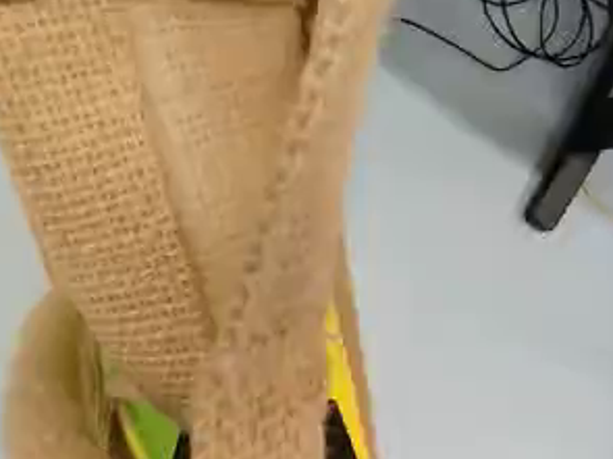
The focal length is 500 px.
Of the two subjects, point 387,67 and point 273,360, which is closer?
point 273,360

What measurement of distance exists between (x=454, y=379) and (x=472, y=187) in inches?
15.69

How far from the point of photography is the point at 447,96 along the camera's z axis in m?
1.079

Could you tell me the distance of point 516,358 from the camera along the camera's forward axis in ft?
3.555

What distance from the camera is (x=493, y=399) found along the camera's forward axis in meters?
1.059

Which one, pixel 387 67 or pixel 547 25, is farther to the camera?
pixel 547 25

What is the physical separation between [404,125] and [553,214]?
0.371m

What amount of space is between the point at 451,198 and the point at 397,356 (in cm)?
34.1

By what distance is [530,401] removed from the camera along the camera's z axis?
1087 mm

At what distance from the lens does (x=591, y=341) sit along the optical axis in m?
1.146

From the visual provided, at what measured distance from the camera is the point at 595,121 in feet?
3.624

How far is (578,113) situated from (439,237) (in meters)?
0.429

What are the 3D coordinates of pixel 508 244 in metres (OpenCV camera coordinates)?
(0.422, 0.037, 1.097)

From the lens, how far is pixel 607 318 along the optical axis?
45.84 inches

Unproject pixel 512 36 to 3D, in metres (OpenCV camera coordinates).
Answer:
(0.421, -0.392, 1.137)

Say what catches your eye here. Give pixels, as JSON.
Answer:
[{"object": "bag", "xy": [75, 117]}]

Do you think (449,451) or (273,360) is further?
(449,451)

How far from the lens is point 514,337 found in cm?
108.6
